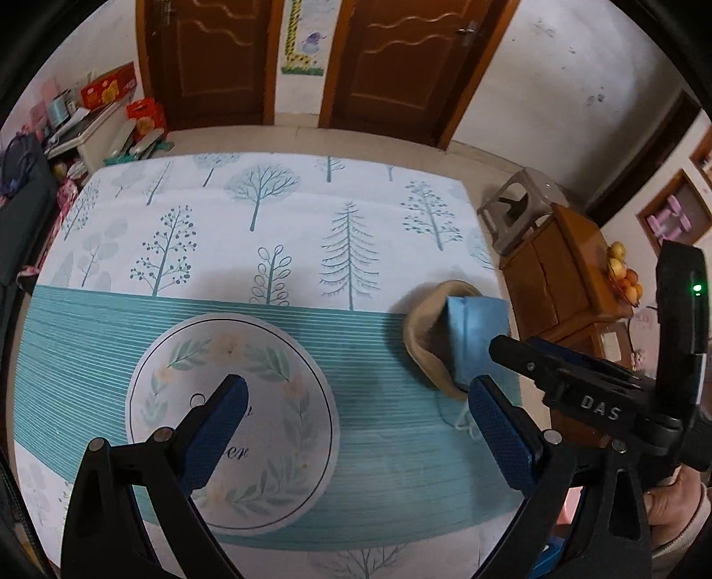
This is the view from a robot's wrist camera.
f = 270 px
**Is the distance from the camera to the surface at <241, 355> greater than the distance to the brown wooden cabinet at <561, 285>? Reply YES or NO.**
NO

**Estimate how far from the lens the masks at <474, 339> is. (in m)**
0.214 m

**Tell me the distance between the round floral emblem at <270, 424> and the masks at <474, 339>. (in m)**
0.185 m

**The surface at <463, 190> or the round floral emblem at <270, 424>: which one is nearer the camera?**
The round floral emblem at <270, 424>

